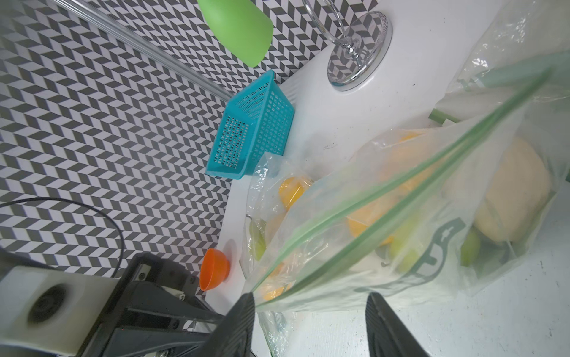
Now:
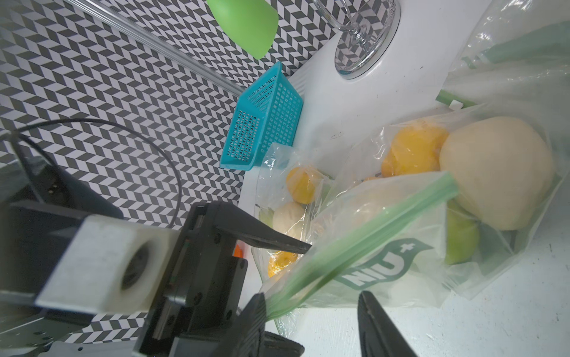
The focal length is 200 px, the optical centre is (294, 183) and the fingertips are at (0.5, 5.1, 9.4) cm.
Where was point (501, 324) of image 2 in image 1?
[497, 339]
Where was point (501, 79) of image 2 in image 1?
[492, 102]
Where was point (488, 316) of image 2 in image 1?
[485, 332]
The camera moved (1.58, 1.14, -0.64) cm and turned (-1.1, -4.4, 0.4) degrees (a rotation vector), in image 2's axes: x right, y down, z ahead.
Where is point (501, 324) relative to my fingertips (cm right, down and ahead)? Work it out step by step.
Same point in image 1: (497, 339)
Lens distortion: small
Corrected for the turn = (497, 339) rotated by (1.1, 4.4, -0.4) degrees = (528, 345)
Disparity in x = 528 − 501 = 27 px
Pixels from centre = 528 − 294 = 234 px
Depth = (focal length × move right − pixels from centre × move ahead) / disparity = (200 × 1.58 − 234 × (-0.64)) / 27 = (316 − (-149.76)) / 27 = 465.76 / 27 = 17.3 cm
Right of the camera ≈ 18.1 cm
Down from the camera ≈ 11.5 cm
Offset = (right, down, depth) − fingertips = (18.1, 11.5, 17.3) − (0.5, 5.1, 9.4) = (17.6, 6.4, 7.9) cm
Between the fingers? no
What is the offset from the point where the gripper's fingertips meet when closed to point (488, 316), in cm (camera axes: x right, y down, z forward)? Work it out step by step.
Same point in image 1: (485, 332)
Lens distortion: small
Corrected for the turn = (485, 332) rotated by (1.1, 4.4, -0.4) degrees = (515, 336)
Disparity in x = 515 − 488 = 27 px
Pixels from centre = 515 − 294 = 221 px
Depth = (focal length × move right − pixels from centre × move ahead) / disparity = (200 × 1.58 − 221 × (-0.64)) / 27 = (316 − (-141.44)) / 27 = 457.44 / 27 = 16.9 cm
Right of the camera ≈ 16.5 cm
Down from the camera ≈ 10.6 cm
Offset = (right, down, depth) − fingertips = (16.5, 10.6, 16.9) − (0.5, 5.1, 9.4) = (16.0, 5.5, 7.5) cm
Between the fingers? no
